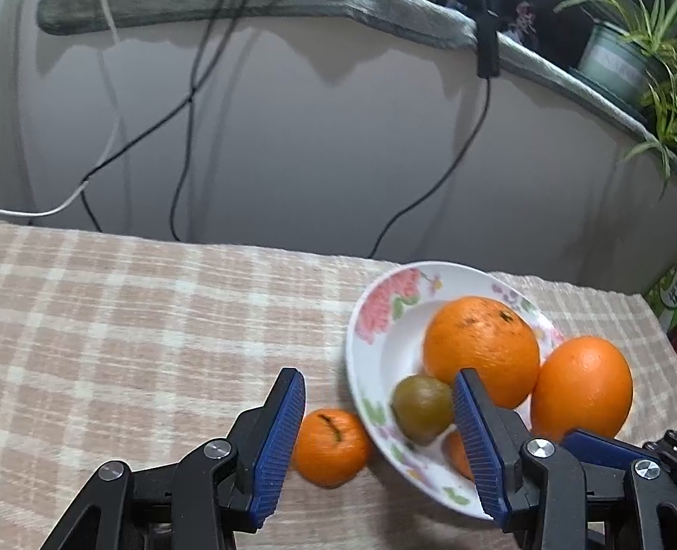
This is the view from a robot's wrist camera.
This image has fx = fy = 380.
What's the spatial distance between point 464,93 and point 518,153? Measure in cm.
Answer:
They're about 11.2 centimeters apart.
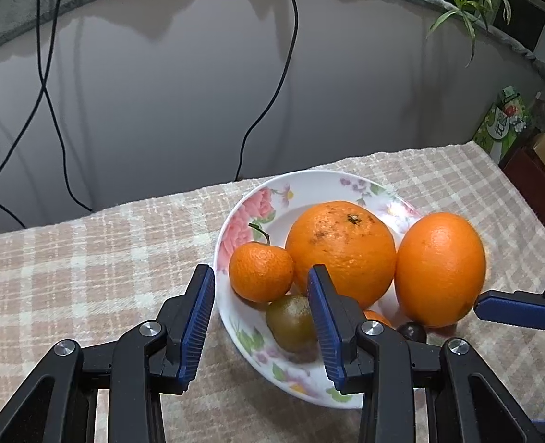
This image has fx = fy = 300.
What's the spatial distance between point 116,96 and point 362,104? Measure in cm.
Answer:
They're about 37.4 centimeters apart.
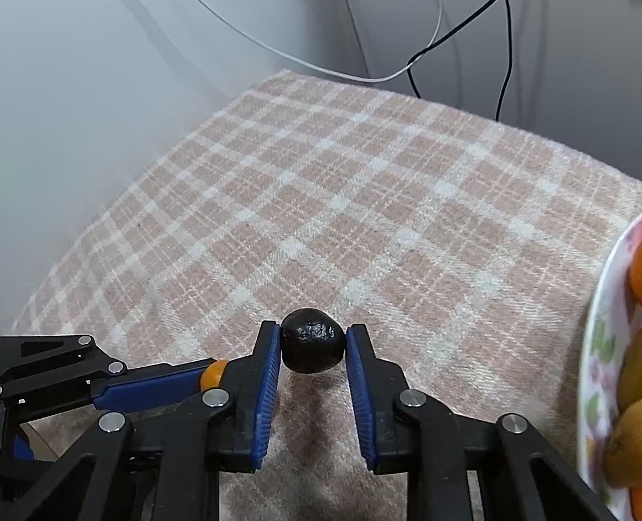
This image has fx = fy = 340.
What's the spatial distance between point 580,236 and point 371,12? Measure in cm.
Answer:
They're about 38.2 centimeters apart.
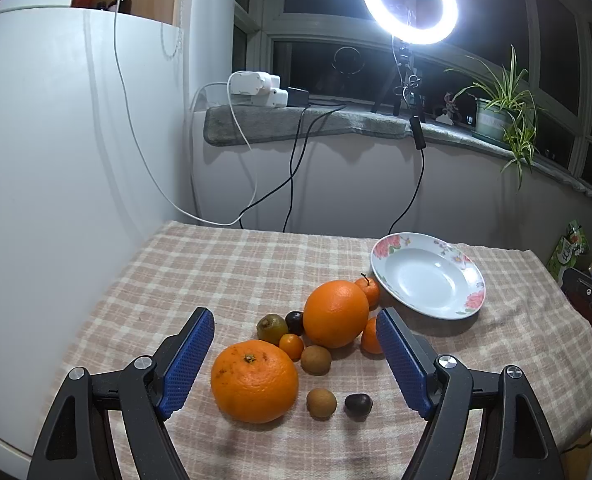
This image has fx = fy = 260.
What's the spatial distance between point 292,52 and point 309,70? Measure in cm.
Answer:
They're about 12.9 centimeters apart.
